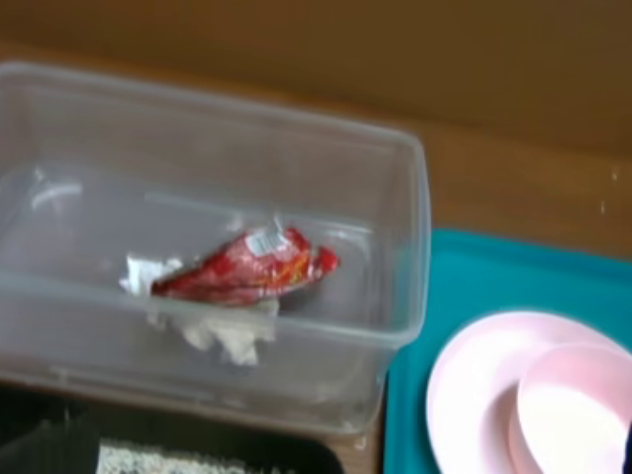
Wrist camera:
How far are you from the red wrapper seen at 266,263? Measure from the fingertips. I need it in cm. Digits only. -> 30.1
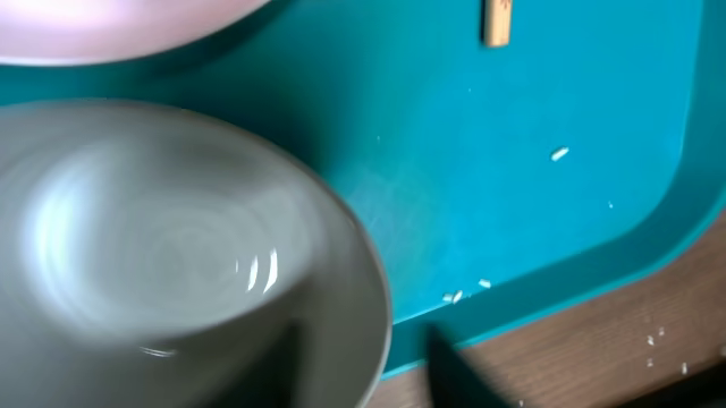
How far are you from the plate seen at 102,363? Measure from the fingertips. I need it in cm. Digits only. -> 9.9
